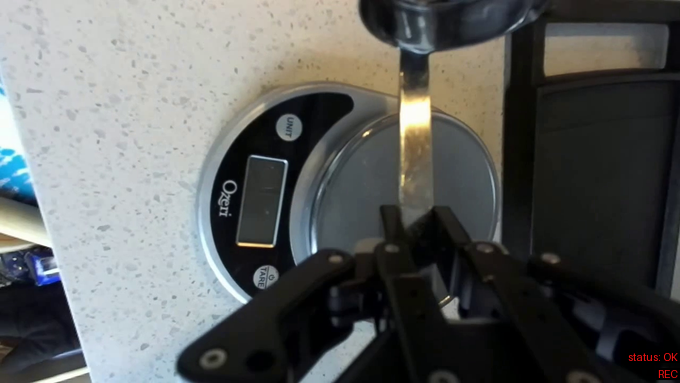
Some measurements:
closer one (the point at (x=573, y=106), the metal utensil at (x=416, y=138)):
the metal utensil at (x=416, y=138)
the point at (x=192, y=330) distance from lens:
242 mm
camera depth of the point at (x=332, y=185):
221 mm
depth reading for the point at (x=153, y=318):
231 mm
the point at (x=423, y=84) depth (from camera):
168 mm
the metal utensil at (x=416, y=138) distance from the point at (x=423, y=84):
24 mm
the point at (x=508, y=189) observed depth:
321 mm
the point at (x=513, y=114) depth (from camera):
307 mm
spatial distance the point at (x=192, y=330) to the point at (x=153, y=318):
24 mm
